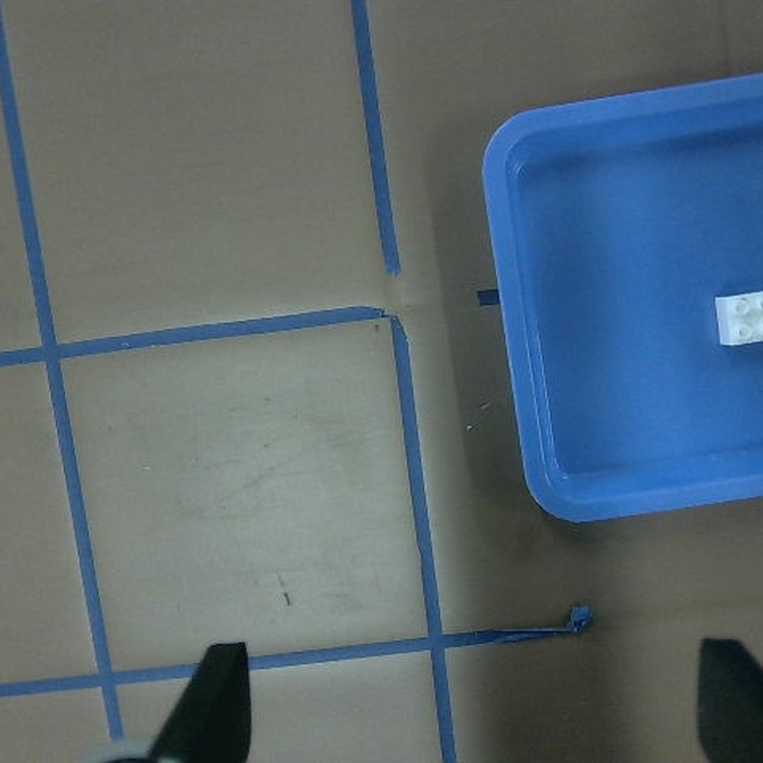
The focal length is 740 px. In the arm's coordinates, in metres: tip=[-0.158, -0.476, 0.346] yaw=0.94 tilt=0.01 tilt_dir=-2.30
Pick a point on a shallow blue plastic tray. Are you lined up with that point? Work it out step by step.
Shallow blue plastic tray: pixel (636, 207)
Going straight down, the gripper lands at: (446, 414)
Gap right in the image ≈ 0.128 m
Gap up in the image ≈ 0.138 m
Image right, in the arm's axes = (cos(yaw), sin(yaw)) = (cos(0.94), sin(0.94)) = (0.590, 0.808)
Image up, in the arm's axes = (-sin(yaw), cos(yaw)) = (-0.808, 0.590)
Move = gap right × image right + gap up × image up = 0.128 × (0.590, 0.808) + 0.138 × (-0.808, 0.590) = (-0.036, 0.185) m
Goal = tip + move = (-0.158, -0.476) + (-0.036, 0.185) = (-0.194, -0.291) m
Distance to move = √((-0.036)² + 0.185²) = 0.188 m
Lined up (within 0.02 m)? 0.188 ≥ 0.02, so no
